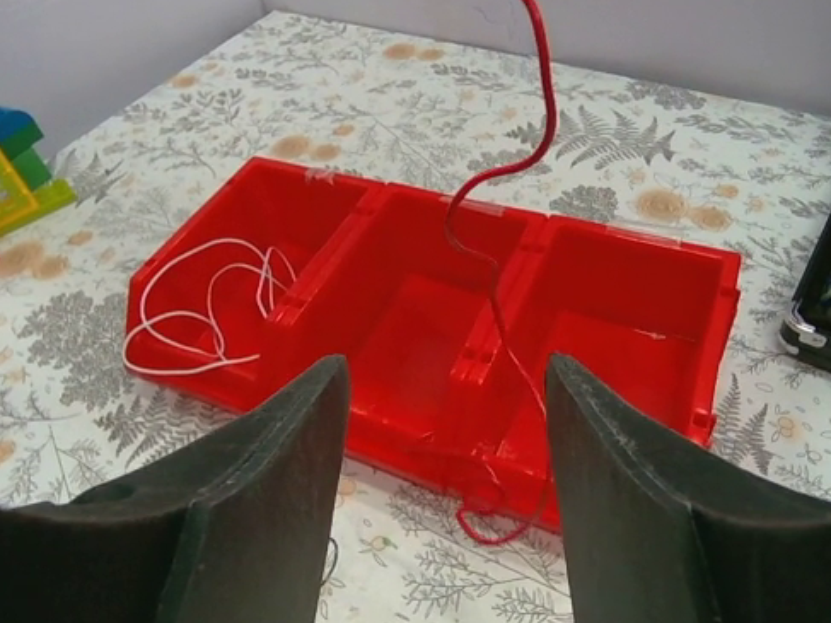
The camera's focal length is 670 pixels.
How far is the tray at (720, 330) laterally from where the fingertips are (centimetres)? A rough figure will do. 15 centimetres to the right
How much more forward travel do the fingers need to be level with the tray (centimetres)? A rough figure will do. 13 centimetres
